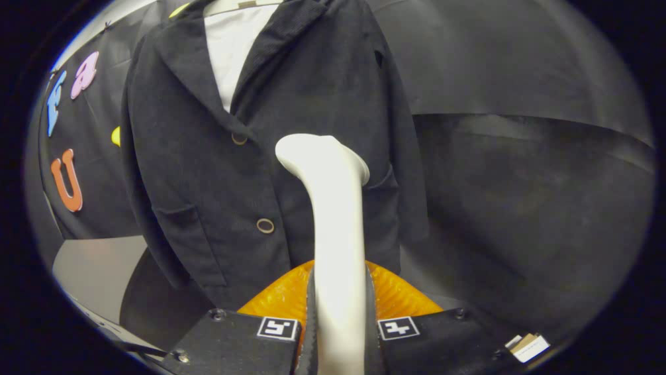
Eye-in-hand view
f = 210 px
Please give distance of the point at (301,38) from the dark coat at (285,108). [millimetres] The point at (301,38) and the dark coat at (285,108) sit about 116 millimetres from each other.
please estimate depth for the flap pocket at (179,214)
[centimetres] The camera sees the flap pocket at (179,214) at a depth of 22.6 centimetres.
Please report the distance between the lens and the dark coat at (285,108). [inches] The dark coat at (285,108) appears at a camera distance of 9.1 inches.
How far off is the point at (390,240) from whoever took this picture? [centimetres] The z-distance from the camera to the point at (390,240) is 30.3 centimetres.
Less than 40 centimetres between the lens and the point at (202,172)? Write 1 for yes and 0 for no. 1
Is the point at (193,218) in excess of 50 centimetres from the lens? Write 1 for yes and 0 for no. 0
